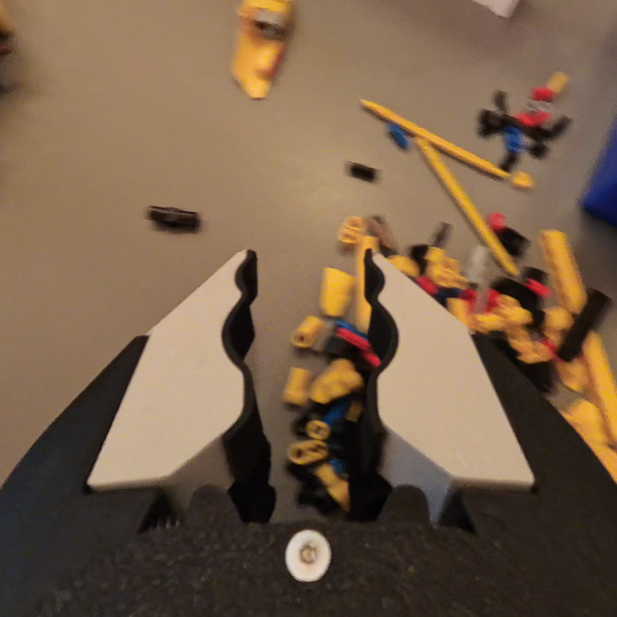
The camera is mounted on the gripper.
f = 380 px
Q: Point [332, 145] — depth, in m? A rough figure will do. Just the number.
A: 0.20
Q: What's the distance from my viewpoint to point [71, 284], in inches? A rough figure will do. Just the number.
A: 7
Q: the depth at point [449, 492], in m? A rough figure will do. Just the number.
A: 0.06
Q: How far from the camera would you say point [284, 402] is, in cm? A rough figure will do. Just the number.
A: 17
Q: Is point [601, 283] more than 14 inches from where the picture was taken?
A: no
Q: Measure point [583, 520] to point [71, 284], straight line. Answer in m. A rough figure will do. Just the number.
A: 0.20
